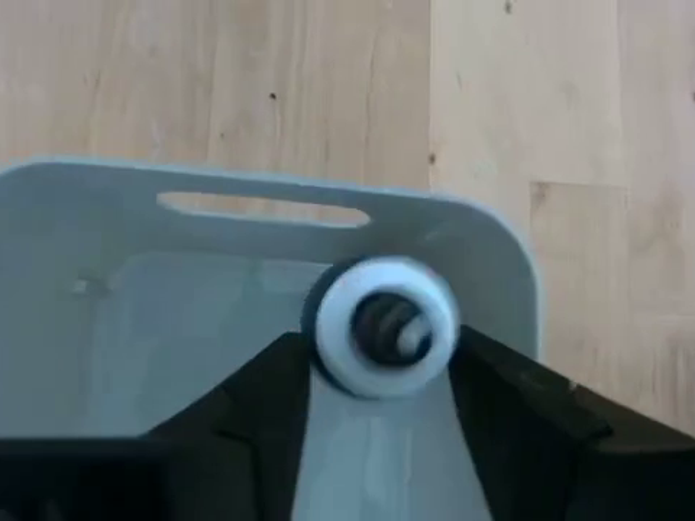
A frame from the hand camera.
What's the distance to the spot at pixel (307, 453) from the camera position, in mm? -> 174
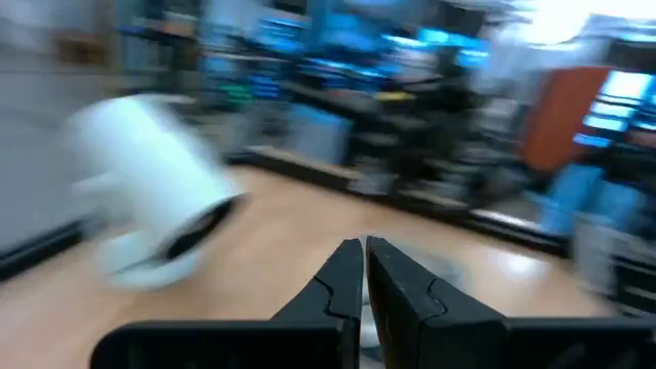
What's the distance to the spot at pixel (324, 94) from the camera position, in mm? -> 1220
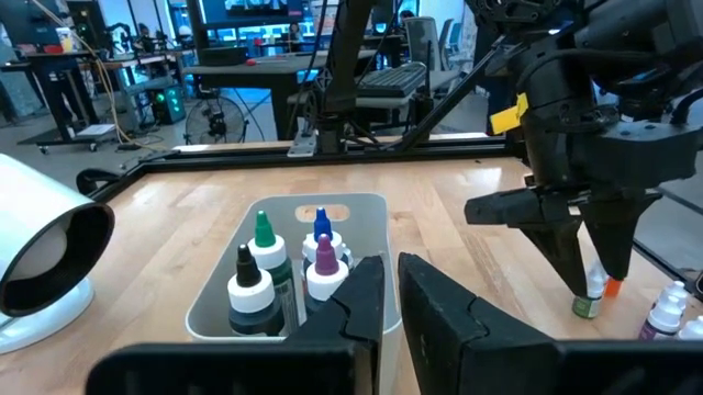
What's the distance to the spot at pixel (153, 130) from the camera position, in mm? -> 3938
